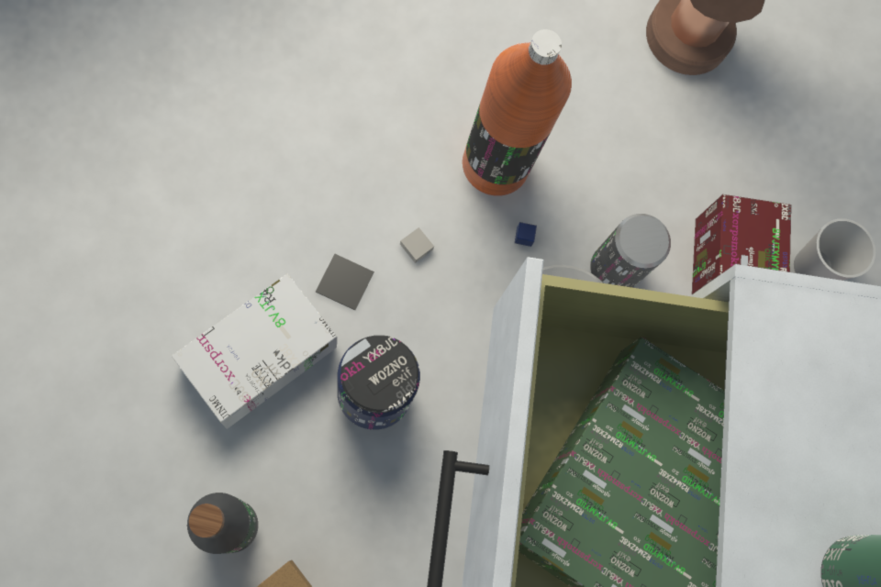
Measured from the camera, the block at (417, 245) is 119.6 centimeters away.
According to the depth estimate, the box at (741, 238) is 115.8 centimeters from the camera.
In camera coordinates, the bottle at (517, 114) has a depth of 101.4 centimeters.
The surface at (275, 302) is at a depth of 110.9 centimeters.
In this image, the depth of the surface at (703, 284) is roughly 119.4 centimeters.
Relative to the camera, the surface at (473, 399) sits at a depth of 117.0 centimeters.
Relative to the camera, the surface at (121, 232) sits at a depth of 117.7 centimeters.
